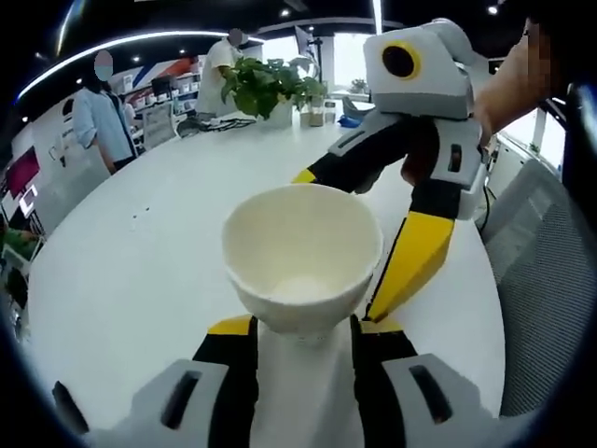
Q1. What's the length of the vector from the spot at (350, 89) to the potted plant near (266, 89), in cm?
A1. 388.7 centimetres

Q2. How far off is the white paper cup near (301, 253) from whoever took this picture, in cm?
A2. 11.4 centimetres

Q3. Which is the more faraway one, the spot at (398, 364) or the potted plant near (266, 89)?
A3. the potted plant near (266, 89)

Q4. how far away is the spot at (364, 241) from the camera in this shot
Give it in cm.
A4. 9.4 centimetres

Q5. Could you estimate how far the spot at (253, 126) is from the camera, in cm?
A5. 74.3 centimetres

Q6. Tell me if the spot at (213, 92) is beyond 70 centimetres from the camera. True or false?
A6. true

